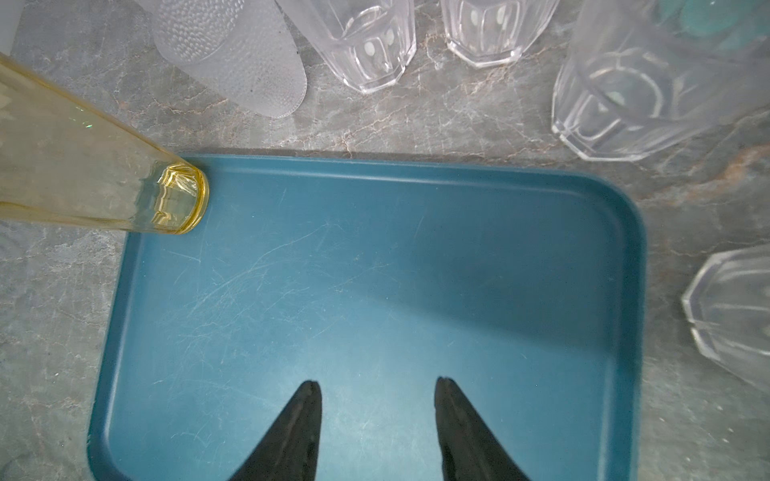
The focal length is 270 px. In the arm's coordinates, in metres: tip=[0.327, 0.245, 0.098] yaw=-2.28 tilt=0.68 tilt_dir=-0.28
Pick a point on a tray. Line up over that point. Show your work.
Tray: pixel (370, 277)
Spot straight below the gripper: (414, 342)
Gap right in the picture ≈ -0.029 m
Gap up in the picture ≈ 0.038 m
Picture right, in the arm's axes = (cos(yaw), sin(yaw)) = (cos(-2.28), sin(-2.28)) = (-0.651, -0.759)
Picture up, in the arm's axes = (-sin(yaw), cos(yaw)) = (0.759, -0.651)
Move = gap right × picture right + gap up × picture up = -0.029 × (-0.651, -0.759) + 0.038 × (0.759, -0.651) = (0.048, -0.003) m
Goal = tip + move = (0.327, 0.245) + (0.048, -0.003) = (0.375, 0.242) m
Distance to move = √(0.048² + (-0.003)²) = 0.048 m
Lined up before the move (within 0.02 m)? 0.048 ≥ 0.02, so no
